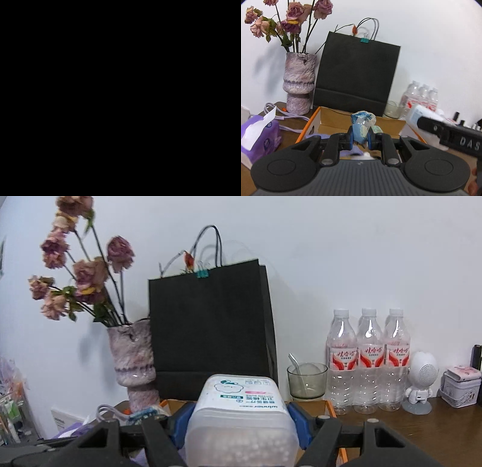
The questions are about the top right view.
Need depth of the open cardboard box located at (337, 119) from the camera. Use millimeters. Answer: Roughly 380 mm from the viewpoint.
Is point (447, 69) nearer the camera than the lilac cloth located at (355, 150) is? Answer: no
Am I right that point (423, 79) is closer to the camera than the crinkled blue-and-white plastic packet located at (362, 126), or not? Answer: no
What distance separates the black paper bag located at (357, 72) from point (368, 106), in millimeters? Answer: It comes to 121 mm.
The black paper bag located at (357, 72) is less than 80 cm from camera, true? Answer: yes
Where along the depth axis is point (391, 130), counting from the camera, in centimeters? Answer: 41.1 cm from the camera.
